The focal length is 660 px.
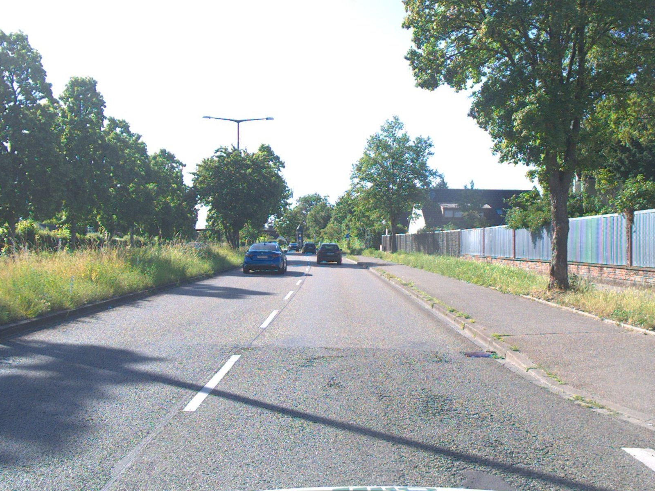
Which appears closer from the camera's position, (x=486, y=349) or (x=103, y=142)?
(x=486, y=349)

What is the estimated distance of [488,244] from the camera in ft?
124

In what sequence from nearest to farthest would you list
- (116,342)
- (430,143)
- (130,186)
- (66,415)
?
(66,415), (116,342), (430,143), (130,186)

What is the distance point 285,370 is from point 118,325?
5403mm

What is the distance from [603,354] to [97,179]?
56.3 metres

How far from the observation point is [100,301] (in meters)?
14.9

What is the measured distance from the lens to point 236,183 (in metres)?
49.6

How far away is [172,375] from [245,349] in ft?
7.19

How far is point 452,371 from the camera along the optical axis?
8.32 m

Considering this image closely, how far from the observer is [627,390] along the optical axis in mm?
7031

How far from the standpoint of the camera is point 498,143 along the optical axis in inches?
615

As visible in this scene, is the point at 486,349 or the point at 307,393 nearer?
the point at 307,393

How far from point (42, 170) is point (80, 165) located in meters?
7.56

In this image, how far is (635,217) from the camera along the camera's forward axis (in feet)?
64.3

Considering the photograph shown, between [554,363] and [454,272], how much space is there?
62.4ft

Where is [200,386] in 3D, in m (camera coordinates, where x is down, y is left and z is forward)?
(1.44, 1.36, 7.15)

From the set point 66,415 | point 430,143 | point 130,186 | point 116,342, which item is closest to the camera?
point 66,415

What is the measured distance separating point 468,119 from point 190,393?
9861mm

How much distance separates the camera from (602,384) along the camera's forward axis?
24.1 feet

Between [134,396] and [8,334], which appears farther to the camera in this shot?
[8,334]

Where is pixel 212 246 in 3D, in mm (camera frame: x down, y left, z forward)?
(21, 6289, 36311)

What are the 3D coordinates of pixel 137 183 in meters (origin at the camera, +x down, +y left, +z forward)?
(-6.35, 20.32, 71.52)

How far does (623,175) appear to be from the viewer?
23.6 meters
